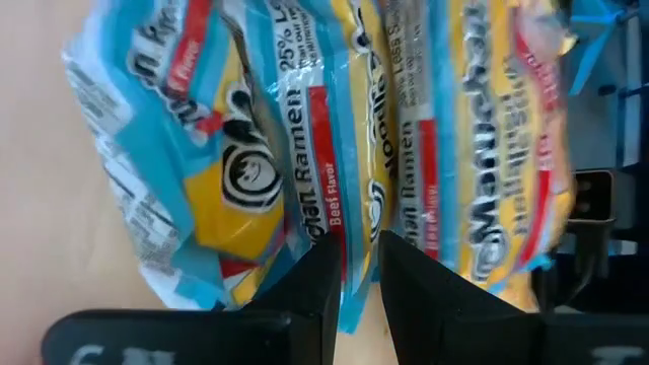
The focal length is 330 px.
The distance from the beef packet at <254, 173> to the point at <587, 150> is two hundred ten centimetres.
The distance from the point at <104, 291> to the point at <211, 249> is thirteen centimetres.
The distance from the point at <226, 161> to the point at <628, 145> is two hundred forty-five centimetres.
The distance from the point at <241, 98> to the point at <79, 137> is fourteen centimetres.
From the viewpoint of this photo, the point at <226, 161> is eight centimetres away.
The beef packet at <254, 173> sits nine centimetres from the camera.
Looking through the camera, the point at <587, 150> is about one hundred sixty-eight centimetres away.
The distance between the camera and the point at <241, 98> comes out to nine centimetres.
